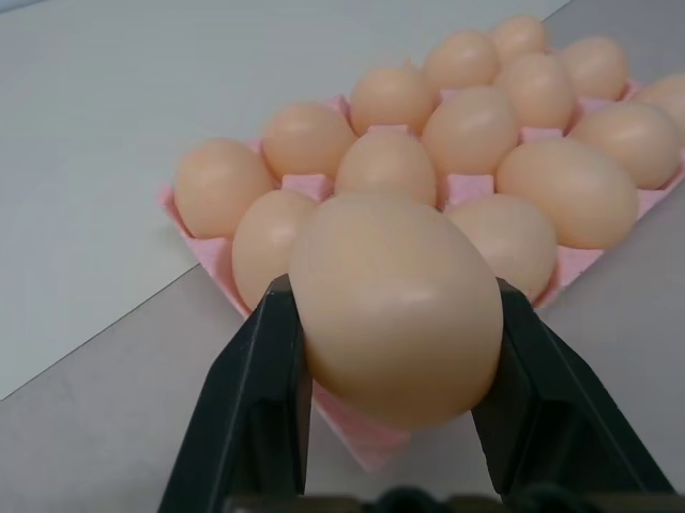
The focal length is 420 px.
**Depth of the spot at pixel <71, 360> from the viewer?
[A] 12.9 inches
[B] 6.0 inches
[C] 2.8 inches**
B

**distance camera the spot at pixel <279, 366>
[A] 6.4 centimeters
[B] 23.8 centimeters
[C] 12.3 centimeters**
A

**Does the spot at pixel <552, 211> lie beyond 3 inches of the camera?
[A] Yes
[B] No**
A

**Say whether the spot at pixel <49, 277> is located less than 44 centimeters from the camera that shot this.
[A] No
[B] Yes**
B

